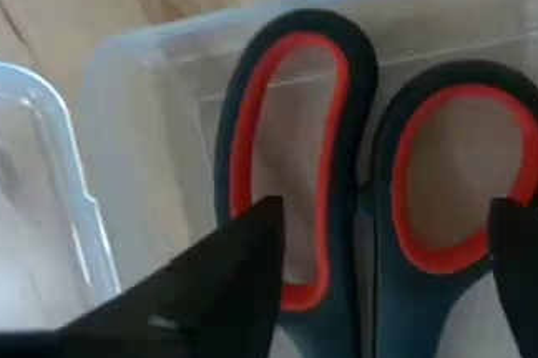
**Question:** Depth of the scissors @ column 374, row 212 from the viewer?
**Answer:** Approximately 118 millimeters.

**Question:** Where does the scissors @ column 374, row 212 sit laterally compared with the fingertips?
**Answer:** Left 2 millimeters.

